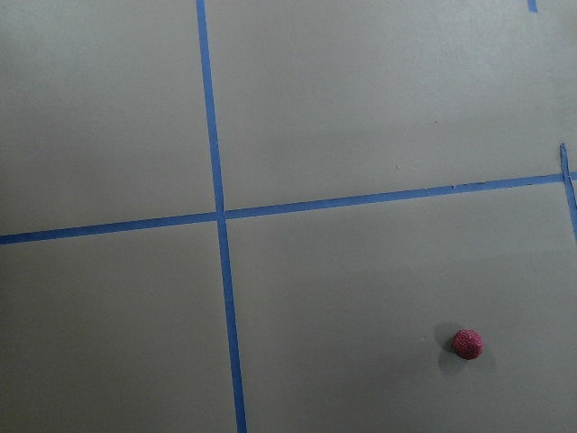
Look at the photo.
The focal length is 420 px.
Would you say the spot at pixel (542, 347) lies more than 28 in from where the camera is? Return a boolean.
false
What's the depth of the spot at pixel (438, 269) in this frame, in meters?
Depth: 0.466 m.
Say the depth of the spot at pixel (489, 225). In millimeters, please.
Depth: 473 mm.
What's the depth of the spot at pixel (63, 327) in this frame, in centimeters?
Maybe 44.9 cm.
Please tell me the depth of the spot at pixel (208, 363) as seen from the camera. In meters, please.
It's roughly 0.448 m from the lens.
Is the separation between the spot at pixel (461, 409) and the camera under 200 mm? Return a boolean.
false
